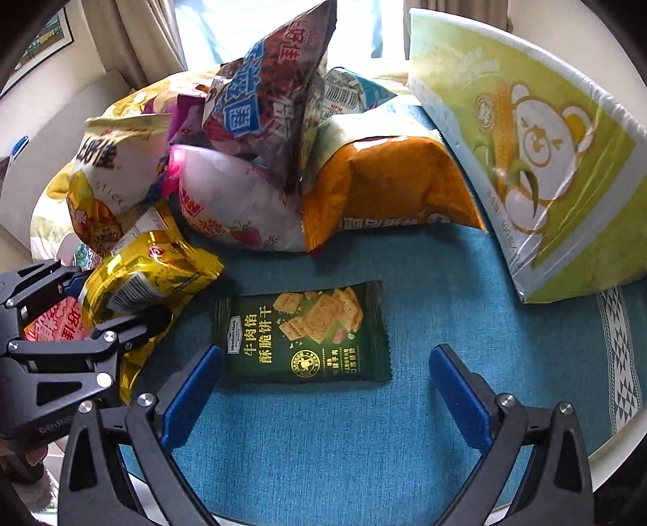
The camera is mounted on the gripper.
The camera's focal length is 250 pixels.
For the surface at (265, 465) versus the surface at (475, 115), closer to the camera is the surface at (265, 465).
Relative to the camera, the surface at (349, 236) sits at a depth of 14.0 cm.
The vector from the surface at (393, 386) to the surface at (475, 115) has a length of 17.3 cm.
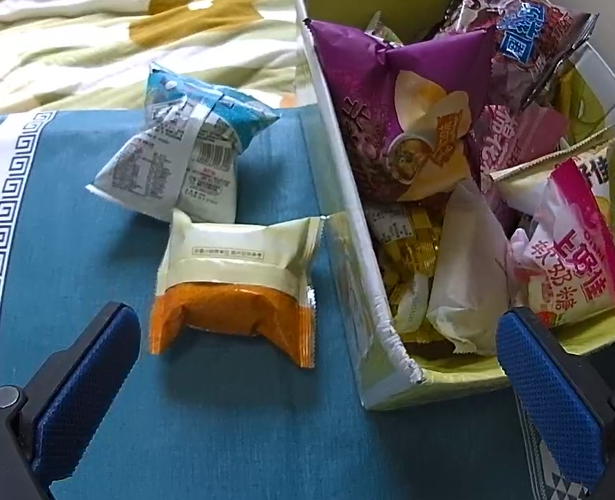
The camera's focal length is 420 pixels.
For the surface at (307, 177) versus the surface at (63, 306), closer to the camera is the surface at (63, 306).
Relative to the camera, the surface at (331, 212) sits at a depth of 26.3 cm.
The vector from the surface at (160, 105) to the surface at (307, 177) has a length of 13.0 cm.
